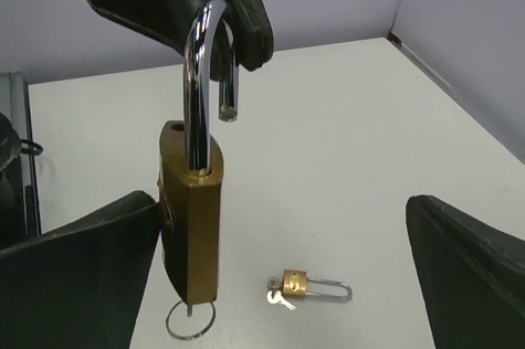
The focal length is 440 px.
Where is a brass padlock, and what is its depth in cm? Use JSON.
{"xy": [190, 156], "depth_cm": 11.2}
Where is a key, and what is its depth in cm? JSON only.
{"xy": [274, 297], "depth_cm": 47.8}
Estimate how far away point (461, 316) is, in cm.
10.4
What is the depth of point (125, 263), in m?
0.118
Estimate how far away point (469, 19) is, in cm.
79.5
